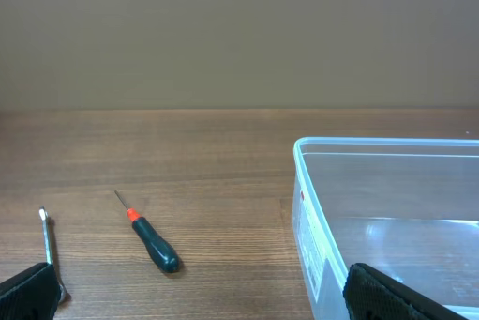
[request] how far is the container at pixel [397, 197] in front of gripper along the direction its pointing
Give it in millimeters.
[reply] 211 millimeters
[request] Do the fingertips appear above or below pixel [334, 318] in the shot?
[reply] above
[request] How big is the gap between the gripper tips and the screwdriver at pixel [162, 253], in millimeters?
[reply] 206 millimeters
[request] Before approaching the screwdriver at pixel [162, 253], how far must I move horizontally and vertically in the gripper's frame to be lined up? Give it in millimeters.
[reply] 39 millimeters left; 129 millimeters down
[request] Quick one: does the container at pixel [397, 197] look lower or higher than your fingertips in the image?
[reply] higher
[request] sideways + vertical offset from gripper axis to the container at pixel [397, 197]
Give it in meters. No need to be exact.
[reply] 0.21 meters right; 0.10 meters down
